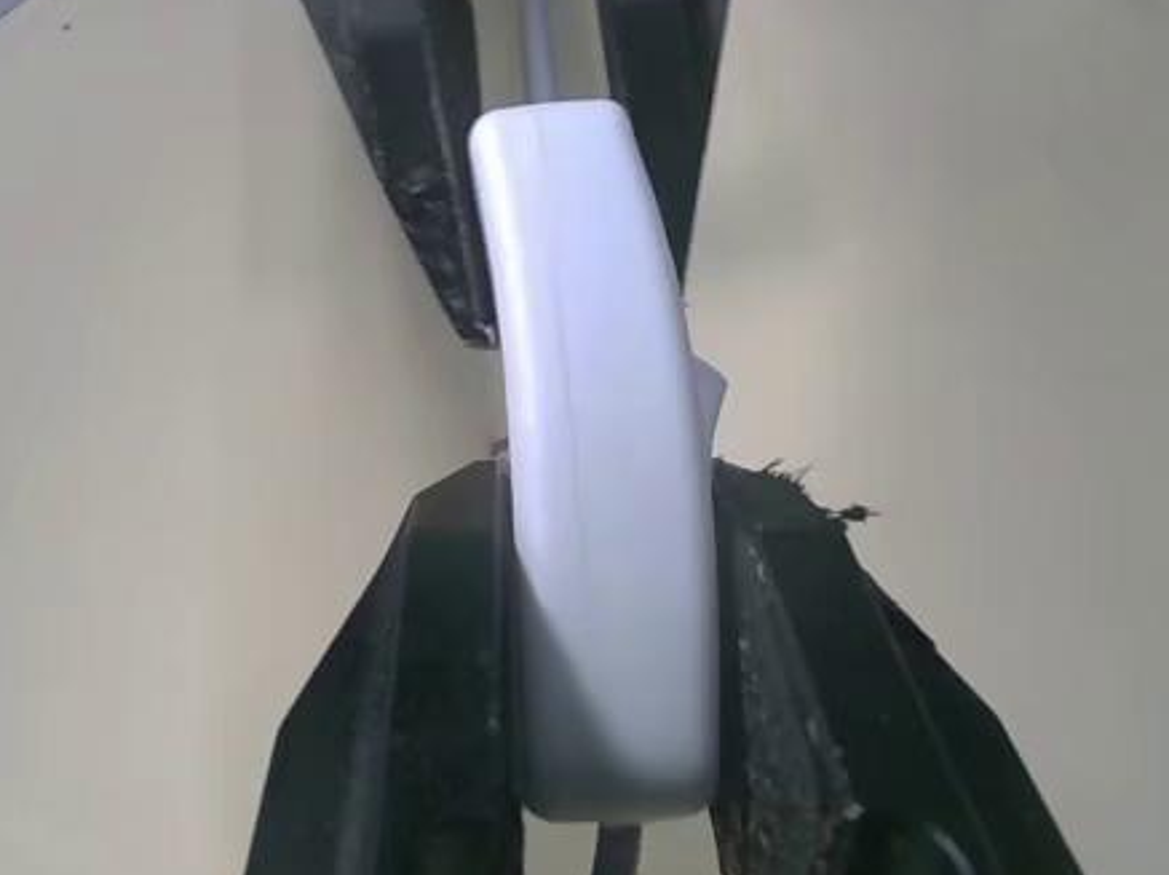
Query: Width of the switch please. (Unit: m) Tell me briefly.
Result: Just about 0.014 meters.
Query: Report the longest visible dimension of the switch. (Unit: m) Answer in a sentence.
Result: I make the switch about 0.055 meters.
